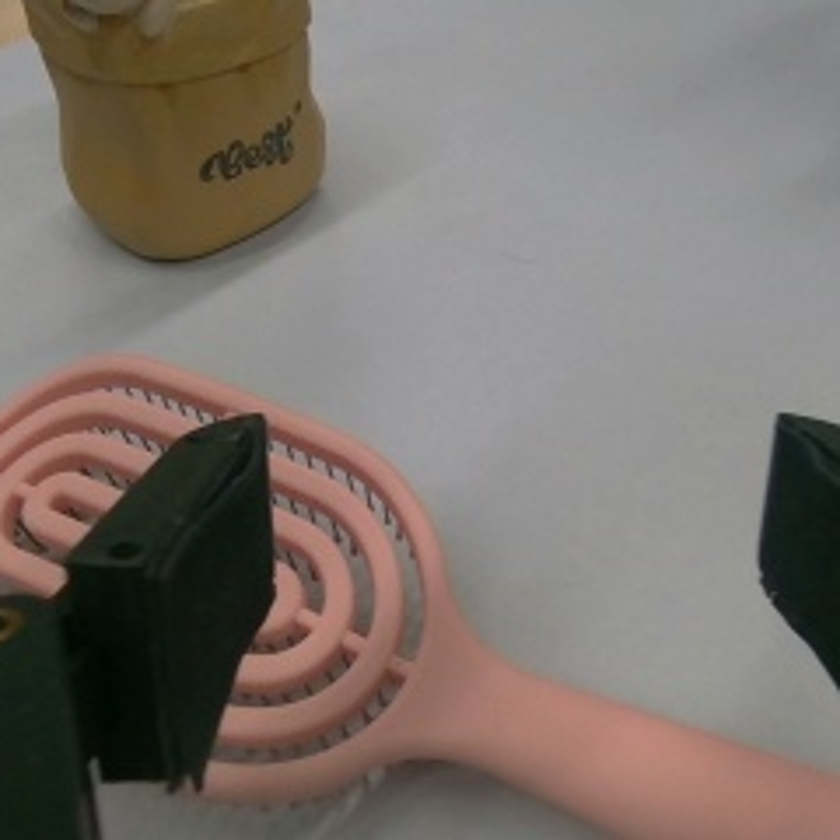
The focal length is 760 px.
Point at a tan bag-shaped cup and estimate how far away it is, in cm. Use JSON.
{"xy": [194, 120], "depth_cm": 21.3}
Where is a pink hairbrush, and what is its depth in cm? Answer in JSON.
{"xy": [372, 684], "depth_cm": 14.1}
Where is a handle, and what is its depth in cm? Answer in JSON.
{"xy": [656, 778], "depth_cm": 13.3}
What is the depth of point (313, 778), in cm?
13.1
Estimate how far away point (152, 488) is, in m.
0.080
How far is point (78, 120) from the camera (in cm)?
21.9
